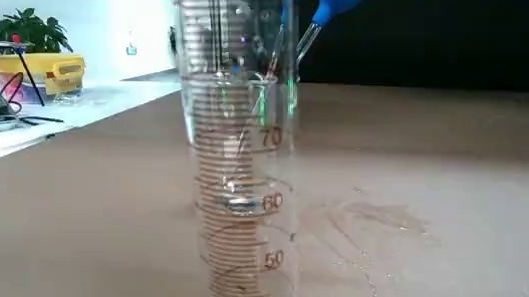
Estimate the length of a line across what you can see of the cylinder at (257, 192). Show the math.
True size ≈ 2.7 cm
Opposite edges: (194, 192), (294, 192)
Size in the image = 294 − 194 = 100 px
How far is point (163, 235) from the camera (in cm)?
32.3
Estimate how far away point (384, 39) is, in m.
1.17
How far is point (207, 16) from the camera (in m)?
0.09
